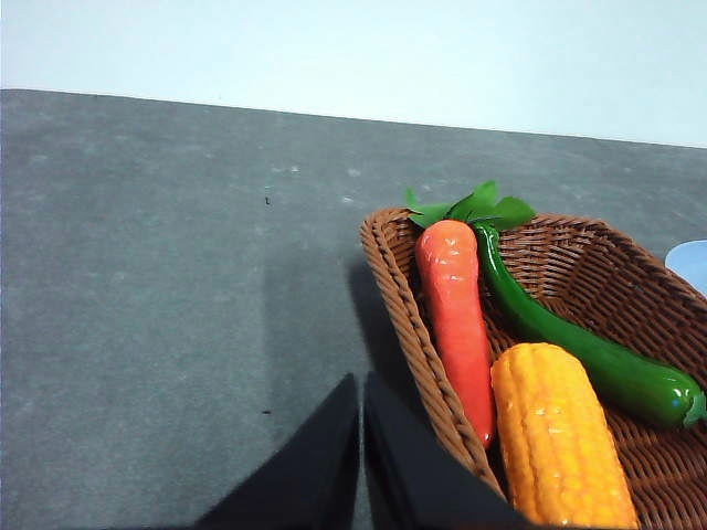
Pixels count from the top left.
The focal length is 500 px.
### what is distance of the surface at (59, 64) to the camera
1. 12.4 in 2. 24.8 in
2

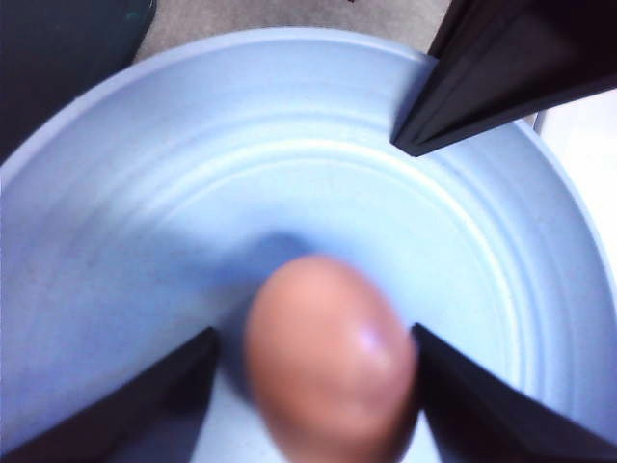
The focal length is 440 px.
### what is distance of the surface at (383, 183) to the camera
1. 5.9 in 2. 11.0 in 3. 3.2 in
1

